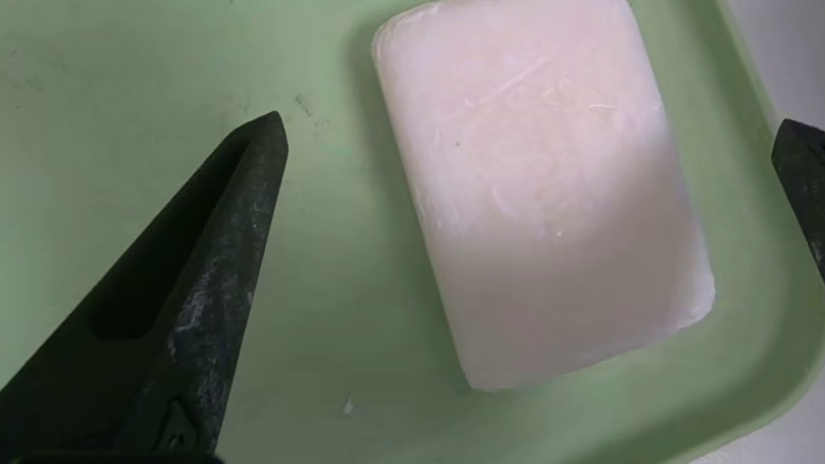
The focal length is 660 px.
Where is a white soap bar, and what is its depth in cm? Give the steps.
Location: (543, 176)
Edge pixels: (417, 212), (674, 138)
Size in pixels = sqrt((674 - 417)^2 + (212 - 138)^2) = 267 px
Physical size: about 6.0 cm
Distance from the camera = focal length * physical size / size in pixels = 660 * 6.0 / 267 = 14.8 cm
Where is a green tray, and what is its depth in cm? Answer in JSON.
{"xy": [32, 40], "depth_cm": 15.9}
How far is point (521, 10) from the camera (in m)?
0.145
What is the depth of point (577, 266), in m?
0.141
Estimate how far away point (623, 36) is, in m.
0.149
